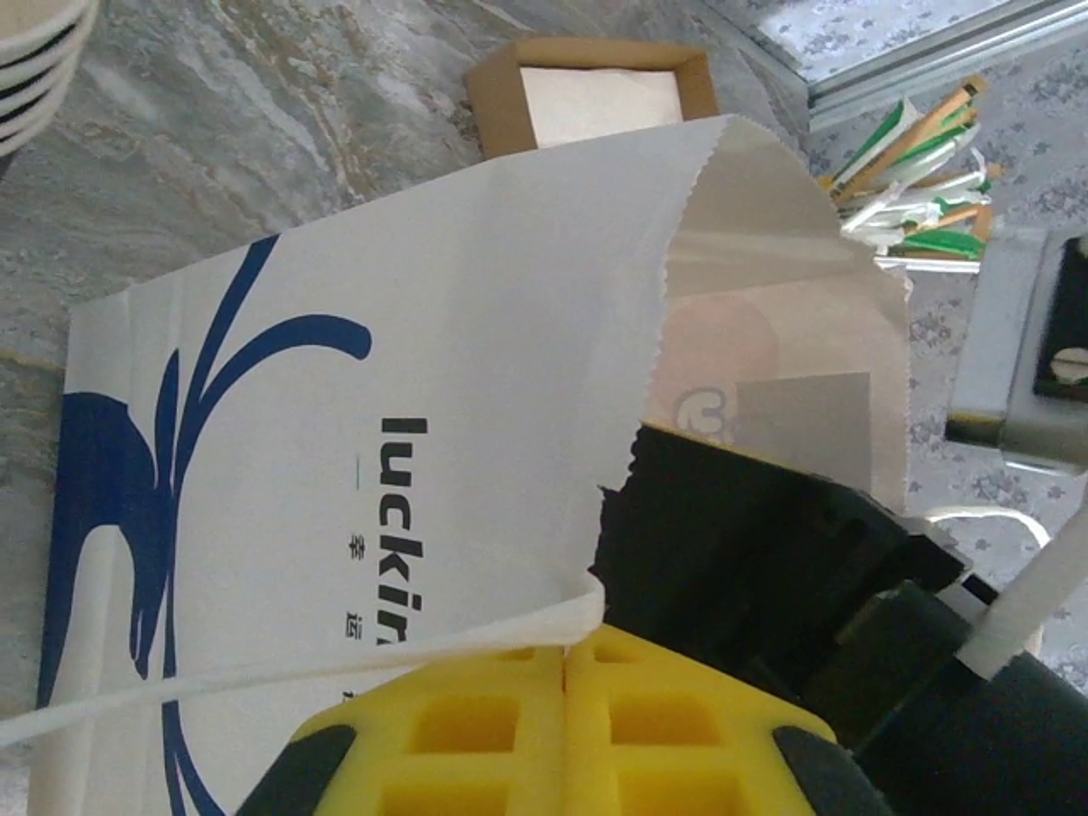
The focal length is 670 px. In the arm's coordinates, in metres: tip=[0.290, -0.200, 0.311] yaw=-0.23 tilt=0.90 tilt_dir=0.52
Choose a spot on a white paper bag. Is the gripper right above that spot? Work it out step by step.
White paper bag: at (345, 517)
Going straight down, the gripper lands at: (131, 537)
Error right in the image: about -0.009 m (measured parallel to the ground, though from here the point appears right of the landing spot)
Error up in the image: about 0.018 m
Image right, in the arm's axes = (cos(yaw), sin(yaw)) = (cos(-0.23), sin(-0.23)) = (0.974, -0.228)
Image up, in the arm's axes = (-sin(yaw), cos(yaw)) = (0.228, 0.974)
Move = error right * image right + error up * image up = -0.009 * (0.974, -0.228) + 0.018 * (0.228, 0.974) = (-0.005, 0.020) m
Goal = tip + move = (0.290, -0.200) + (-0.005, 0.020) = (0.285, -0.180) m
Length of the move = sqrt((-0.005)^2 + 0.020^2) = 0.021 m
Lined up (within 0.02 m)? 0.021 >= 0.02, so no
